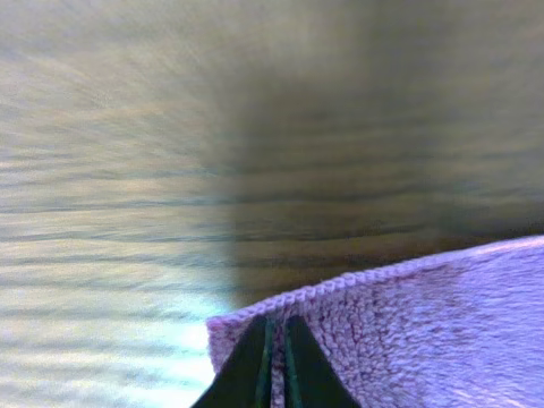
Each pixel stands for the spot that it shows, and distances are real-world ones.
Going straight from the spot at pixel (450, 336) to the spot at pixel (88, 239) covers 13.2 centimetres.
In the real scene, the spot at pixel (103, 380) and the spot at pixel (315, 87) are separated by 13.3 centimetres, point to point.
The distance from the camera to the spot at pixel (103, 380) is 13.9 centimetres.
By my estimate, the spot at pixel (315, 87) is 12.4 centimetres from the camera.
